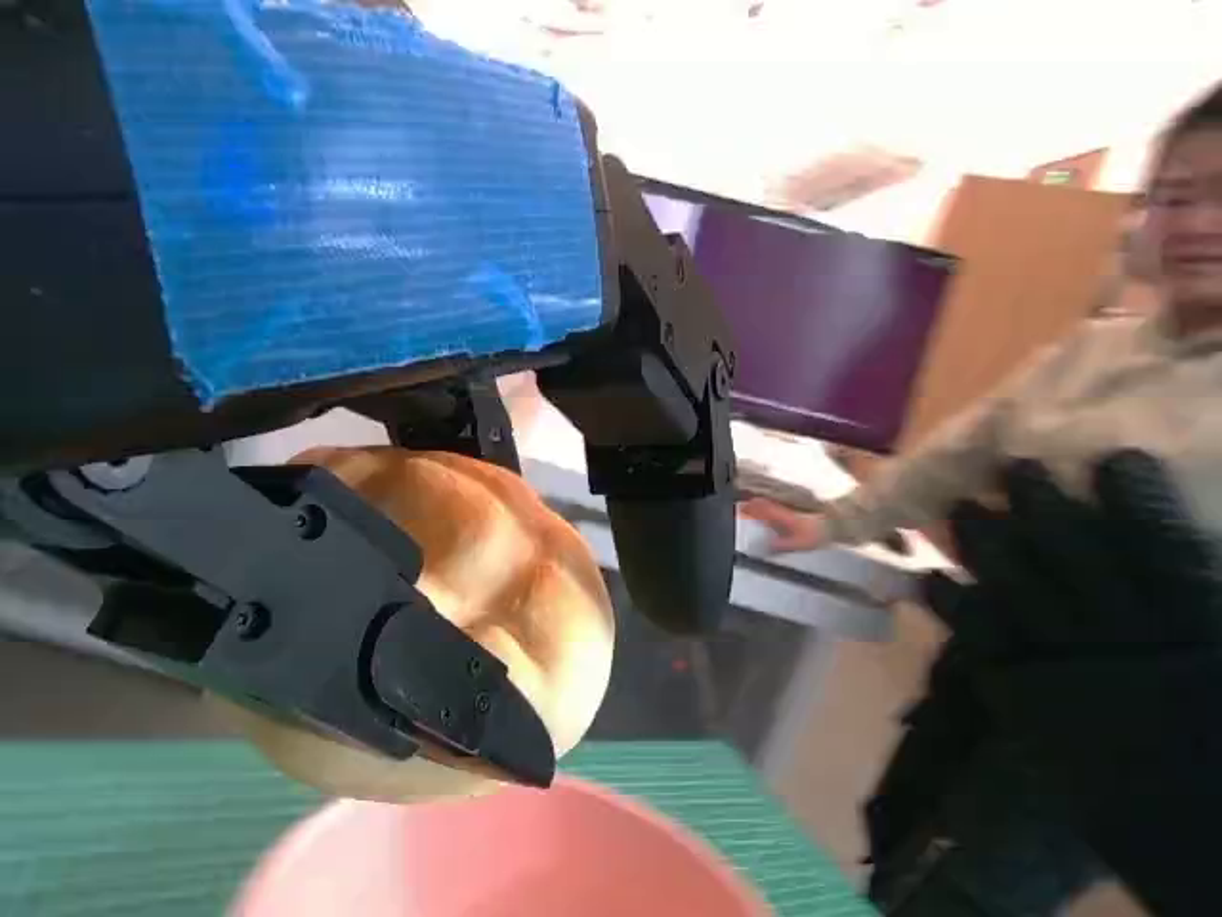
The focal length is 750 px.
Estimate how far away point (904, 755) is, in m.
0.99
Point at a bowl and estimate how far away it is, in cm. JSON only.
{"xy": [569, 849], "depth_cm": 32.3}
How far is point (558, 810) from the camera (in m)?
0.33
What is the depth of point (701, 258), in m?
1.20
